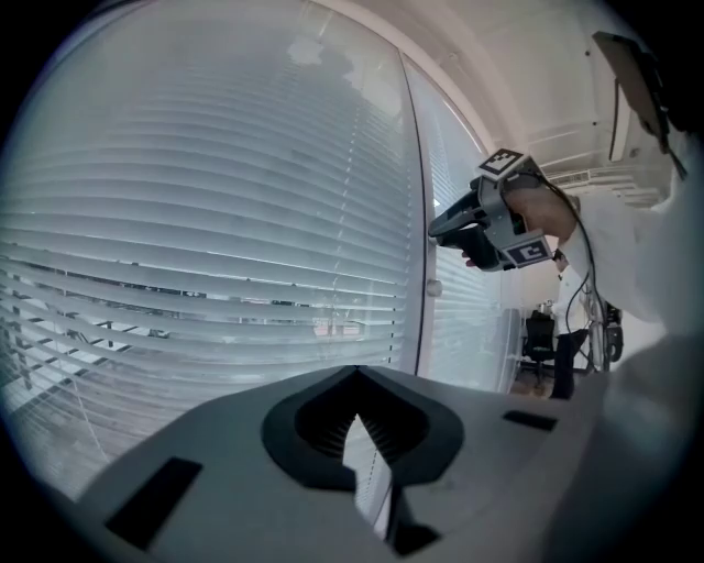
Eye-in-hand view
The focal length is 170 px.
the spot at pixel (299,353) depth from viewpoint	7.6in
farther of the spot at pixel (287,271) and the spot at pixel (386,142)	the spot at pixel (386,142)
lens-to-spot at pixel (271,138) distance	6.8in
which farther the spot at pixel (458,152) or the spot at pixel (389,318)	the spot at pixel (458,152)
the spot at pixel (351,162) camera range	9.5in
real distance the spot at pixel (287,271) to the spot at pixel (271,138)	7.5in
